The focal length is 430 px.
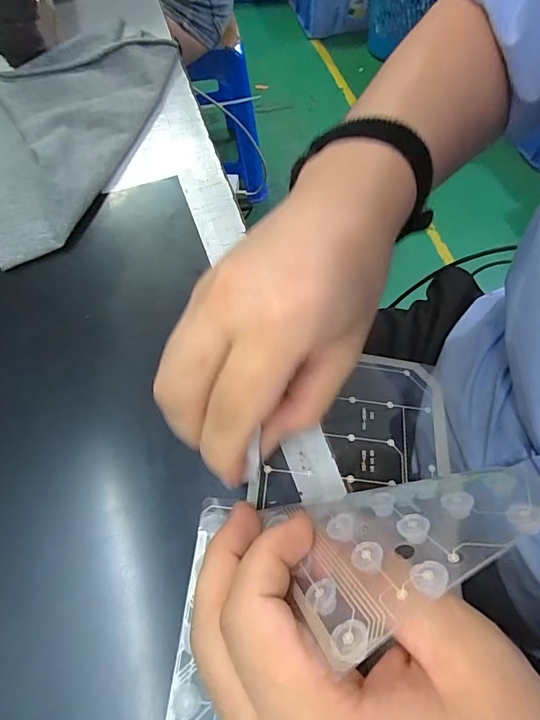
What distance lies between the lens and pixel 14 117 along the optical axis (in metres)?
0.289

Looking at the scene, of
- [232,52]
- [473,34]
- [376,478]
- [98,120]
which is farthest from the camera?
[232,52]

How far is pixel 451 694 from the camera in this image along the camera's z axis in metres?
0.122

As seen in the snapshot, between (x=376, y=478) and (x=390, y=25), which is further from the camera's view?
(x=390, y=25)

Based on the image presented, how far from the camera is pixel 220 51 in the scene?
0.973 m

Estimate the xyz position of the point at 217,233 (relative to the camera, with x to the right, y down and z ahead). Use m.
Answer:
(-0.032, -0.078, 0.256)

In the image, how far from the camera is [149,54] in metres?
0.305

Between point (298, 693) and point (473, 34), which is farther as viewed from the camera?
point (473, 34)

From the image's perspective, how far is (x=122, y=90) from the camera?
29.4cm

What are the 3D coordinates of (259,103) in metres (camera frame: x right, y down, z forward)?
(-0.043, -1.012, 1.622)

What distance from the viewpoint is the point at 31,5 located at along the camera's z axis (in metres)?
0.279

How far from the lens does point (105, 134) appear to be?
0.913 ft

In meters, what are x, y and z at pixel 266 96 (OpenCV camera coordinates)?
(-0.016, -1.084, 1.685)

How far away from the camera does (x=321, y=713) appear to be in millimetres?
116

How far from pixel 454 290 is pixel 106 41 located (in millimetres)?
405

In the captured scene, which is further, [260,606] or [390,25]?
[390,25]

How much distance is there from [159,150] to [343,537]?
263 mm

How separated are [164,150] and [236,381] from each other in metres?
0.210

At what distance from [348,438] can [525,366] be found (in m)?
0.106

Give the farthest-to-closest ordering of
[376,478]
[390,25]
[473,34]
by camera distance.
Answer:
[390,25], [473,34], [376,478]

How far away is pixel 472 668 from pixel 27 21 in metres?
0.426

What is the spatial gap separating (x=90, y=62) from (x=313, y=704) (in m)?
0.385

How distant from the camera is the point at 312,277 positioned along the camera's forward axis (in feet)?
0.501
